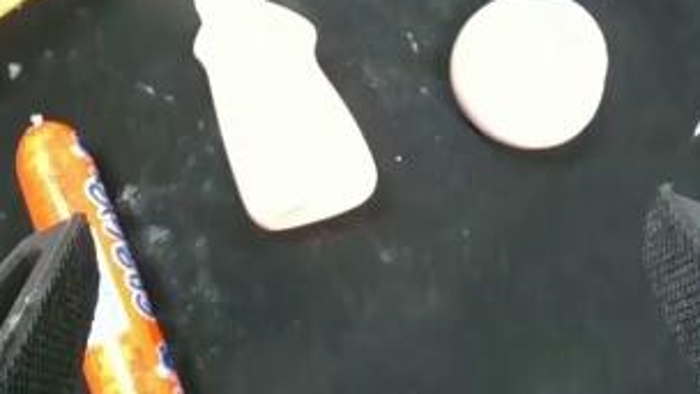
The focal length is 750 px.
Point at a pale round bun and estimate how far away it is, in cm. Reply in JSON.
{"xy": [530, 67], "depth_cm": 31.7}
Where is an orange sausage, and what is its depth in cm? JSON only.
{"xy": [116, 360], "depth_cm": 25.3}
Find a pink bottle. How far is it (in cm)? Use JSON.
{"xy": [277, 132], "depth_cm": 29.2}
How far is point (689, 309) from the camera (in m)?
0.11
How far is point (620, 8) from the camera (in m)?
0.38
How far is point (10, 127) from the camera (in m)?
0.30
